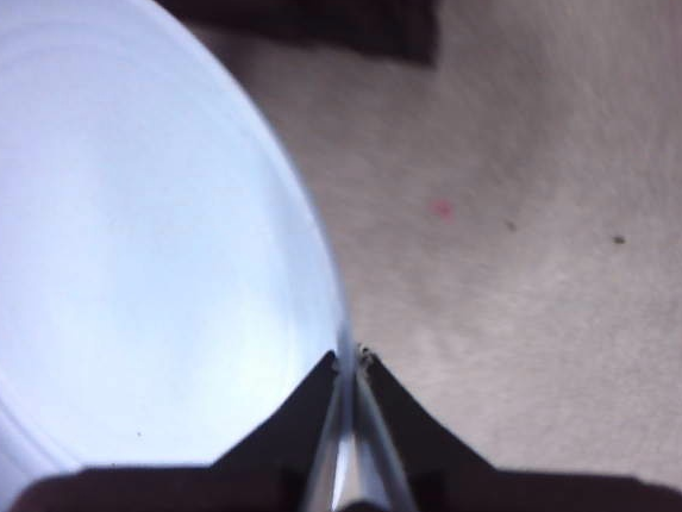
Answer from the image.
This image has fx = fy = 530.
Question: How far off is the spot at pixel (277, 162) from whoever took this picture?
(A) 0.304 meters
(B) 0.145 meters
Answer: B

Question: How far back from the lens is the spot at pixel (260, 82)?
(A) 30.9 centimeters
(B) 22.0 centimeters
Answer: A

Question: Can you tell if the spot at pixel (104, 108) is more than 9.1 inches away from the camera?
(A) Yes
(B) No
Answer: B

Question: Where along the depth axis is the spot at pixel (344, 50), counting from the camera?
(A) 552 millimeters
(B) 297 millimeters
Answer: B

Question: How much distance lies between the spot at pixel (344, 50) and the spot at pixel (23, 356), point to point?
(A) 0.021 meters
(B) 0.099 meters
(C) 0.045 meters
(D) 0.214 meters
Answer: D

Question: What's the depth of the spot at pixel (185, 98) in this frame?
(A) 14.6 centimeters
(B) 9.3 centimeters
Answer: A

